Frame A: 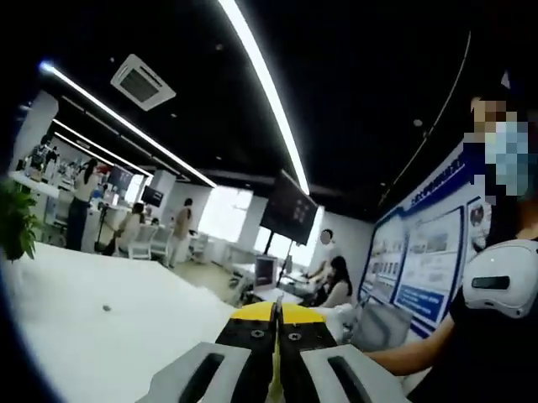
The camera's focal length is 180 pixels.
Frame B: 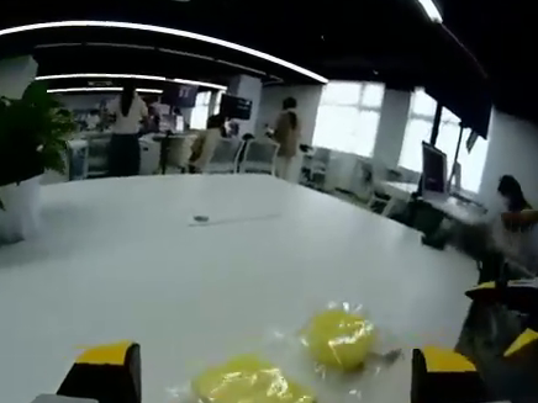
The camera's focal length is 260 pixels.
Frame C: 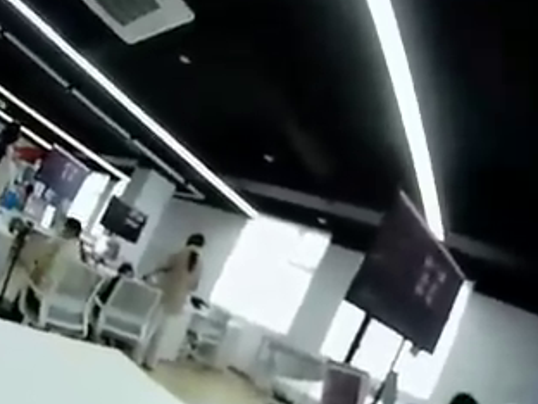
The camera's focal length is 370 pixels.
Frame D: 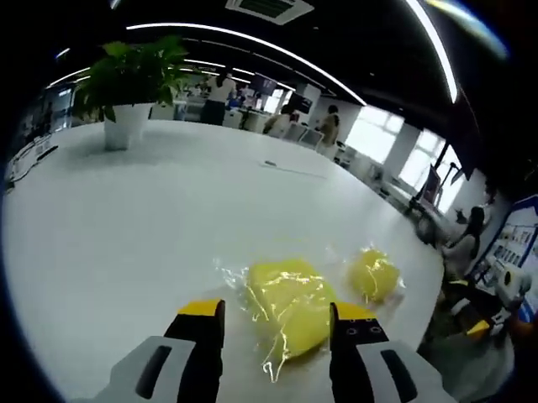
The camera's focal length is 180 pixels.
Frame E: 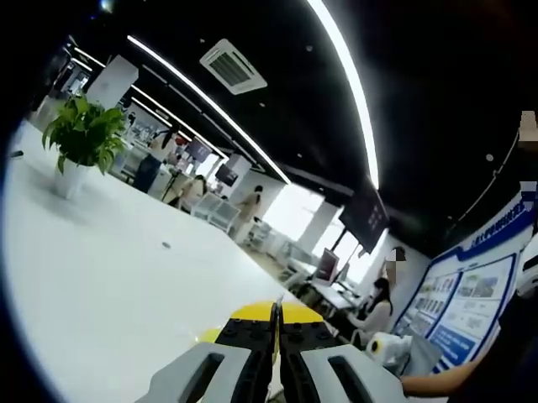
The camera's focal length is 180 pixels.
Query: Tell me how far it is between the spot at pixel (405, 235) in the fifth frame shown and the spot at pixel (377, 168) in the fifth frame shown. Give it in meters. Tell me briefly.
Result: About 2.85 metres, straight-line.
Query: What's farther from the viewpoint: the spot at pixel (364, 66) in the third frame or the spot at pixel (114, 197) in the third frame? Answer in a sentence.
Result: I'd go with the spot at pixel (114, 197) in the third frame.
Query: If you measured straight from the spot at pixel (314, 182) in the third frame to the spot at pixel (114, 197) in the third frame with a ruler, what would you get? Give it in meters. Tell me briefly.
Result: Around 2.28 metres.
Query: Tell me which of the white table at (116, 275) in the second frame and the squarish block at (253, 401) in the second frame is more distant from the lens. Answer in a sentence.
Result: That would be the white table.
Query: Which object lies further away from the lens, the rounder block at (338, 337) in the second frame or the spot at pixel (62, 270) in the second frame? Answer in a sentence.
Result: The spot at pixel (62, 270) in the second frame, it's more distant.
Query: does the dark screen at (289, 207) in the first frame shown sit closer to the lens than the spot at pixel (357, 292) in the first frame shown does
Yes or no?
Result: yes
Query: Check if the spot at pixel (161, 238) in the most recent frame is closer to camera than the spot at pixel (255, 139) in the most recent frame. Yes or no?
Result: yes
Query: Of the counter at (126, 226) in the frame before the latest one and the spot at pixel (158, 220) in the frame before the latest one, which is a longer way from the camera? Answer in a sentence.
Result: The more distant is the spot at pixel (158, 220) in the frame before the latest one.
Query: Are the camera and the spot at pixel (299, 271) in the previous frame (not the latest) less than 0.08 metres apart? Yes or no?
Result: no
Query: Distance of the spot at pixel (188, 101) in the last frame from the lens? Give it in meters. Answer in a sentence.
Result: I'd say 3.73 metres.
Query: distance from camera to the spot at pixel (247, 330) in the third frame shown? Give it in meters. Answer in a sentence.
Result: The spot at pixel (247, 330) in the third frame shown sits about 5.05 metres away.
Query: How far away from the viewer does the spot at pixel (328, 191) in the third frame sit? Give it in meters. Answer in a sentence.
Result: Its depth is about 4.41 metres.
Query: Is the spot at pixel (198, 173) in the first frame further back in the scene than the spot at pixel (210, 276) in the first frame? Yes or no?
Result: yes
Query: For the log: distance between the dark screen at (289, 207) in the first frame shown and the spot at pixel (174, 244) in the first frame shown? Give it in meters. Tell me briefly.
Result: 3.29 metres
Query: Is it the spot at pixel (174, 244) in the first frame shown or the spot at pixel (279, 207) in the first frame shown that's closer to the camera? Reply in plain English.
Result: Going with the spot at pixel (279, 207) in the first frame shown.
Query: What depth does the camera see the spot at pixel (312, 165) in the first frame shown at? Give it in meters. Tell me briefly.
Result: About 3.15 metres.
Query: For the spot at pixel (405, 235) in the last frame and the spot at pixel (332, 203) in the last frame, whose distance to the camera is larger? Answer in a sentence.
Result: The farther one is the spot at pixel (332, 203) in the last frame.
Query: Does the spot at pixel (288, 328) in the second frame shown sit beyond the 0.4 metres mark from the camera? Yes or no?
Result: no
